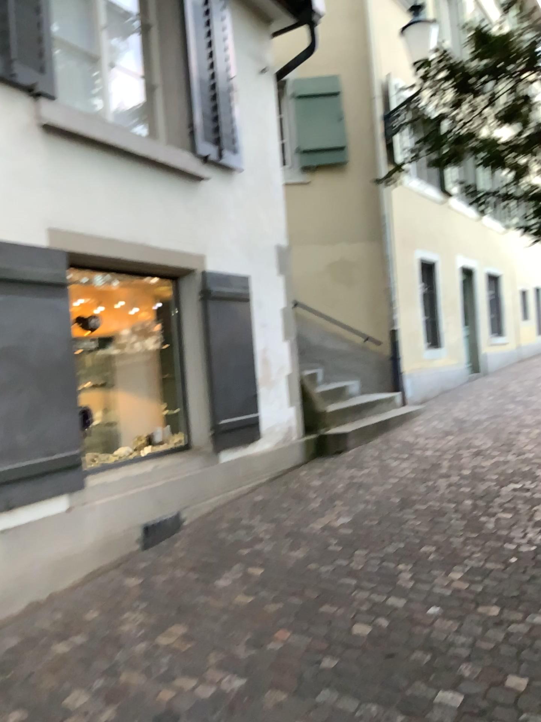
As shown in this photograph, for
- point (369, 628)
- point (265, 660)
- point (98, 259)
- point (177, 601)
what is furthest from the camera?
point (98, 259)

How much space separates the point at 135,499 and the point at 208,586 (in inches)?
36.0

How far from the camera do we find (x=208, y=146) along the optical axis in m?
4.91

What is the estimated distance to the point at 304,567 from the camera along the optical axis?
3549mm

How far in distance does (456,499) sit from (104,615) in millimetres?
2574

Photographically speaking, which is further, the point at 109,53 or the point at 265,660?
the point at 109,53

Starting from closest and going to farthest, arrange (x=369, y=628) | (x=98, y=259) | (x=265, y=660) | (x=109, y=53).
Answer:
1. (x=265, y=660)
2. (x=369, y=628)
3. (x=98, y=259)
4. (x=109, y=53)

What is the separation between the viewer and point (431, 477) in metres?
4.95

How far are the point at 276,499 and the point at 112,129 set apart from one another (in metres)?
3.01

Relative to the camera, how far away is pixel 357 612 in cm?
295

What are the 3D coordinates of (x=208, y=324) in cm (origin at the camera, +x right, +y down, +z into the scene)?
(-49, -23, 488)

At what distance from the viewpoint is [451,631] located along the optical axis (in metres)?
2.72

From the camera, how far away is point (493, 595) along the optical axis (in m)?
3.02

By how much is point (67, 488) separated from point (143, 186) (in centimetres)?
217

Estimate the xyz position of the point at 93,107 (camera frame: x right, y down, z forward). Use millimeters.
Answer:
(-1269, -1769, 4348)

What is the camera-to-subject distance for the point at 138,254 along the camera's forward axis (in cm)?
427

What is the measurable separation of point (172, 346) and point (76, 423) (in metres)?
1.35

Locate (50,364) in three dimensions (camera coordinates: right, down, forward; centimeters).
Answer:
(-127, 6, 351)

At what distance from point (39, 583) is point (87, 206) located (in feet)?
7.52

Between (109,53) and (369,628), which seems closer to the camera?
(369,628)

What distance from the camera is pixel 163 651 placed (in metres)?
2.76

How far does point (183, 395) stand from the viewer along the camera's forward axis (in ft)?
15.7
